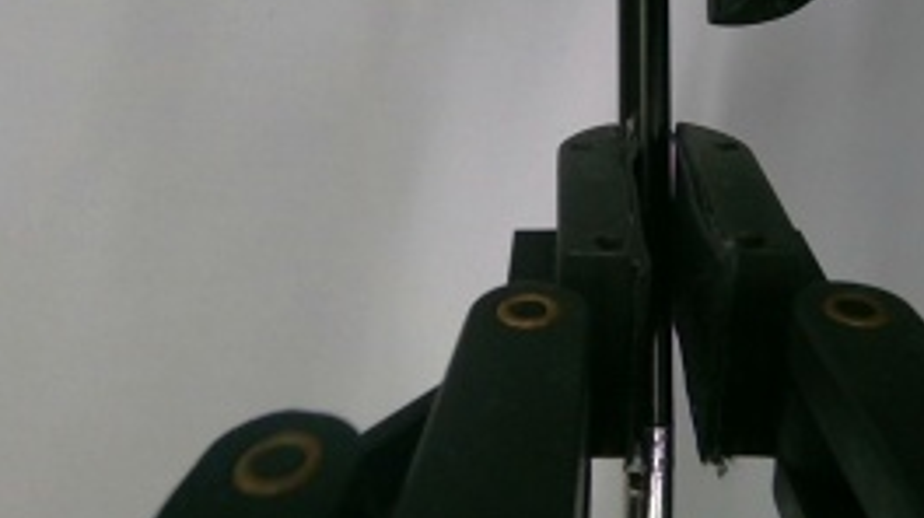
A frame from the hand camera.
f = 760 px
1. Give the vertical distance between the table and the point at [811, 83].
~0.000 meters
